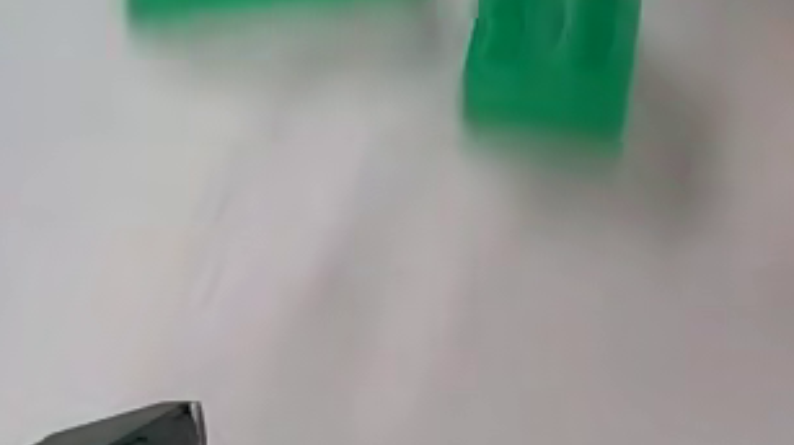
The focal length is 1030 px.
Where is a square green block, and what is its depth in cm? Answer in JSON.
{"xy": [557, 27], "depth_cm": 19.2}
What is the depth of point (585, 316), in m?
0.197
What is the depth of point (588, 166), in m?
0.212
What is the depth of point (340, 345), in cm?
19.4
